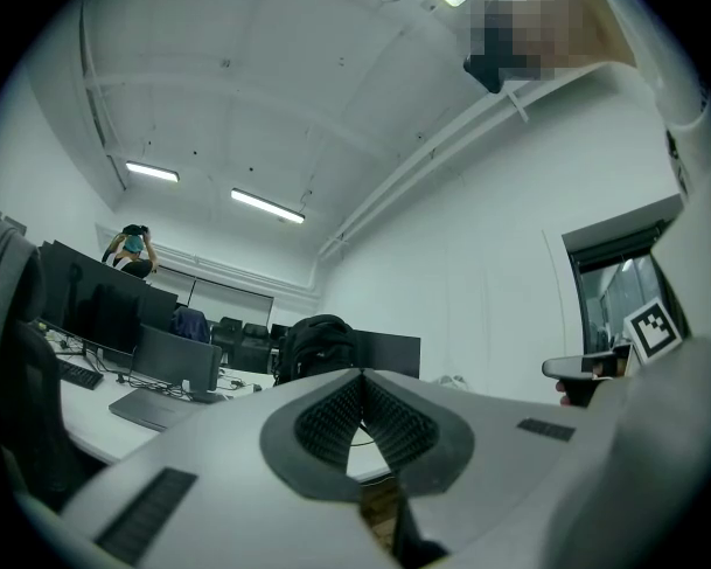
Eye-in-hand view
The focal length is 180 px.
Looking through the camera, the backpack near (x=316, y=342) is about 62.4 cm away.
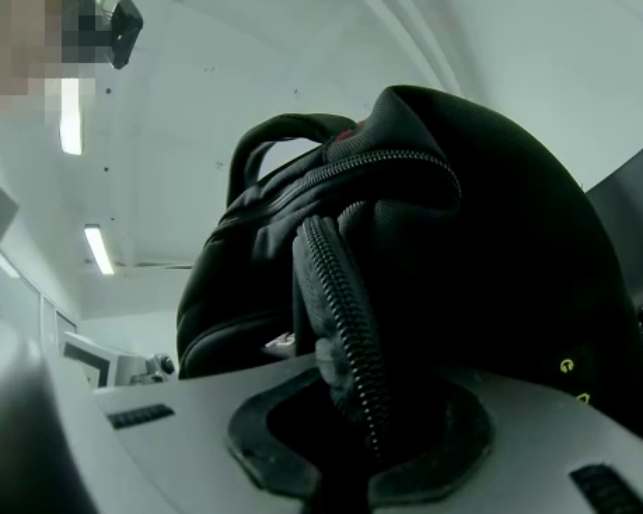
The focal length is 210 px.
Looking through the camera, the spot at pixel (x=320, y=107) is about 199.9 cm away.
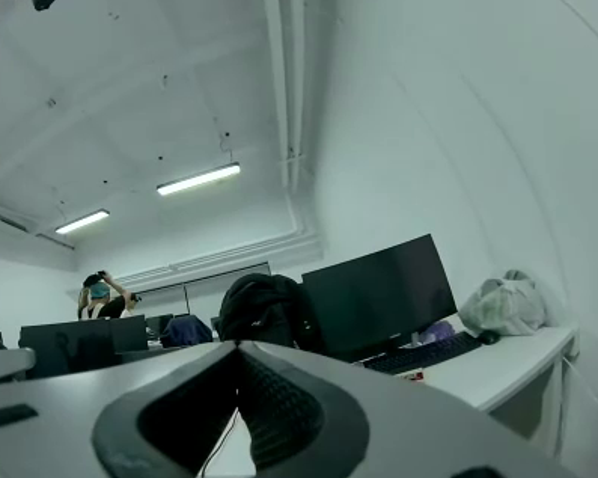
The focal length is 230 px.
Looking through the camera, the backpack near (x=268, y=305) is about 68.8 cm away.
